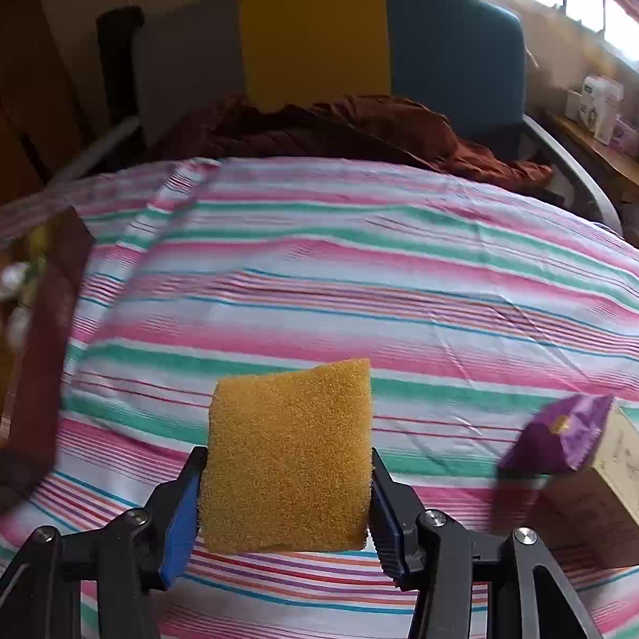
width of the yellow sponge at (x=285, y=479) in scene ... 5 cm.
Euclidean the dark red garment at (x=365, y=127)–the yellow sponge at (x=285, y=479) ... 49 cm.
lens-to-dark red garment at (x=365, y=127) distance ... 37 cm.
